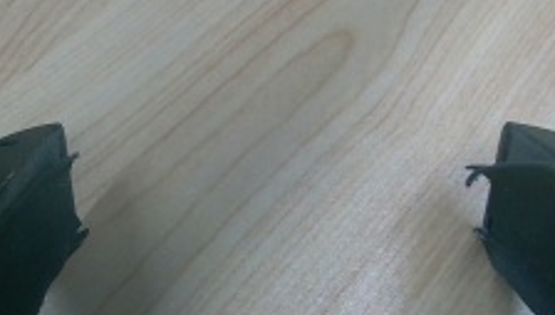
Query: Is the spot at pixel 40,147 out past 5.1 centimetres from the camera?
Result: yes
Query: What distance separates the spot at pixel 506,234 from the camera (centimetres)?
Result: 9.1 centimetres
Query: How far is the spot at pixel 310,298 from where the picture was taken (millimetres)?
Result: 100 millimetres
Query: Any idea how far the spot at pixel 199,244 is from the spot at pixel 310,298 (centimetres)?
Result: 2.3 centimetres
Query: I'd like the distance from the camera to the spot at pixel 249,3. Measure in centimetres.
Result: 12.7 centimetres
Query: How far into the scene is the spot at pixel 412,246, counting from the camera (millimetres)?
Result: 106 millimetres
